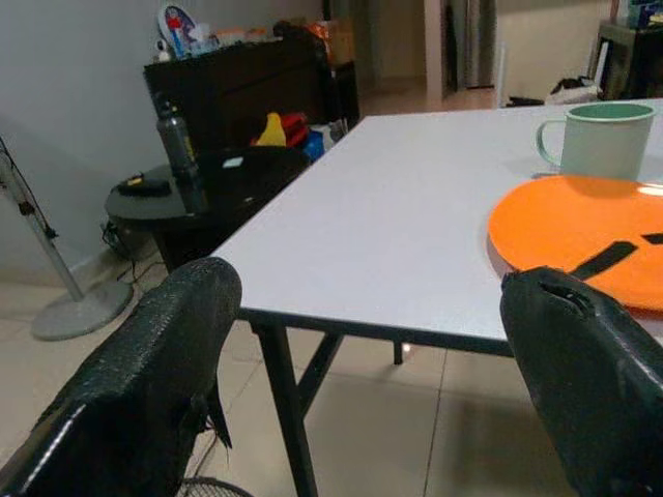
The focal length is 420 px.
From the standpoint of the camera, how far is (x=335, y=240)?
460 millimetres

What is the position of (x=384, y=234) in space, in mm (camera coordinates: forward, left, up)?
(453, -49, 16)

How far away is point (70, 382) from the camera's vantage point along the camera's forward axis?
0.198 ft

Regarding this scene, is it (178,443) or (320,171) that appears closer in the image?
(178,443)

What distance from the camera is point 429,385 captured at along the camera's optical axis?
42.50 inches

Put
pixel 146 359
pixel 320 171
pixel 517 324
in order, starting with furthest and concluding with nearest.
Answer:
pixel 320 171, pixel 517 324, pixel 146 359

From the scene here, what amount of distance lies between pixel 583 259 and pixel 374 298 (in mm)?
178

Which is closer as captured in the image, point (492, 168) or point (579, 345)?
point (579, 345)

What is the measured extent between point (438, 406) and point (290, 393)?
638 mm

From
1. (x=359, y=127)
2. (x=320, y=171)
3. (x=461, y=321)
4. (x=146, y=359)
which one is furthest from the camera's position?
(x=359, y=127)

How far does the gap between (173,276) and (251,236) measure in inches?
16.55

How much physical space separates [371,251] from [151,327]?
36.7 cm

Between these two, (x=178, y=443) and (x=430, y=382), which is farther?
(x=430, y=382)

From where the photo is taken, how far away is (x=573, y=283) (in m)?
0.079

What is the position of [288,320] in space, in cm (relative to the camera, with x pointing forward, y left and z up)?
(36.5, 4.4, -6.1)

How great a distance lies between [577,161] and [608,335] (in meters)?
0.449

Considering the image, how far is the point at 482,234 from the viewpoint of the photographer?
422mm

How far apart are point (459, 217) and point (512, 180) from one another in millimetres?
119

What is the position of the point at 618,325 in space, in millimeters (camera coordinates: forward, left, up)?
(67, -44, -12)

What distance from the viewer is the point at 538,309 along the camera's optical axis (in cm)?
8.4

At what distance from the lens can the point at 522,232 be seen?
0.402 metres

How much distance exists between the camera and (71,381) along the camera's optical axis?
61 millimetres

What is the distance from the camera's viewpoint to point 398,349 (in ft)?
3.818
